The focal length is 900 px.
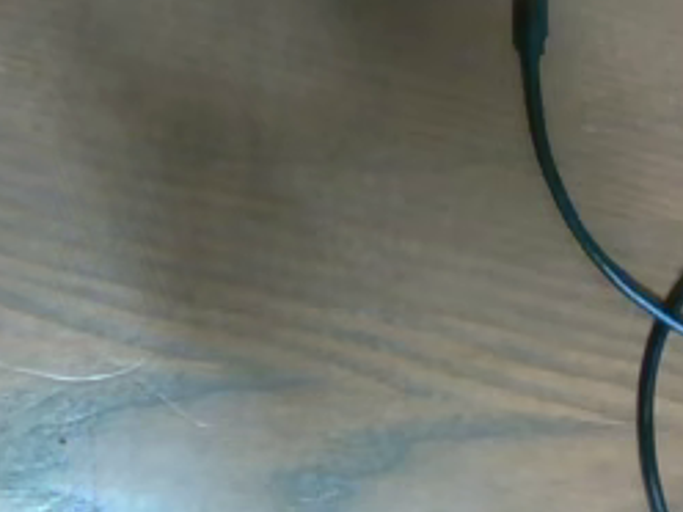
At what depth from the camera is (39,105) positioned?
0.280 metres

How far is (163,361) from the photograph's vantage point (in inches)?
10.89

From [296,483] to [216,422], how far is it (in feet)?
0.101

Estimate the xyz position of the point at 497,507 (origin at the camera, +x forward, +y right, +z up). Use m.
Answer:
(0.284, 0.050, -0.081)

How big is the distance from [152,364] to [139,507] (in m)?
0.043

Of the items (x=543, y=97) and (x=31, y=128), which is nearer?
(x=31, y=128)

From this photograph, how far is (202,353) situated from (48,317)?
4.6 centimetres

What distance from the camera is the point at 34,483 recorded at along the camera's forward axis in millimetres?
268

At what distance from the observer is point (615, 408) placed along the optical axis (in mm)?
292

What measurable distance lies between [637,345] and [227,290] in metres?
0.137

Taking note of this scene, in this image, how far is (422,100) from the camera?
0.968 ft

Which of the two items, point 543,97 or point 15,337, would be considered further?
point 543,97

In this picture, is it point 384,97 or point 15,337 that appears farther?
point 384,97

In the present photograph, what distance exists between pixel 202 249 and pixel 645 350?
0.150 metres

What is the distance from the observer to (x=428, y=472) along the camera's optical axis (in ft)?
0.927

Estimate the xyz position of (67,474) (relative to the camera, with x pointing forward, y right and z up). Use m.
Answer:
(0.270, -0.080, -0.065)

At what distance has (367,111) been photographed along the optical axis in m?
0.292

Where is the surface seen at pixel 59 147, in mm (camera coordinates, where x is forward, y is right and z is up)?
(280, -85, 33)

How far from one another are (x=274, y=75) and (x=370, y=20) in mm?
37

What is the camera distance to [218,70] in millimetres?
288

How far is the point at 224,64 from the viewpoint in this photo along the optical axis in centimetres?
28.8
